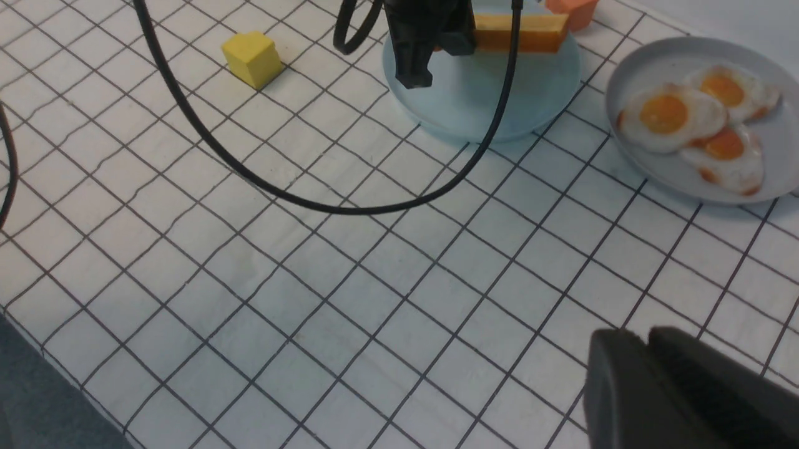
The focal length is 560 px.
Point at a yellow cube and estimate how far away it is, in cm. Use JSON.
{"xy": [248, 48], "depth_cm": 52.5}
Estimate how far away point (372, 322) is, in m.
0.437
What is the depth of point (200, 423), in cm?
40.3
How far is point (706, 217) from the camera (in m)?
0.477
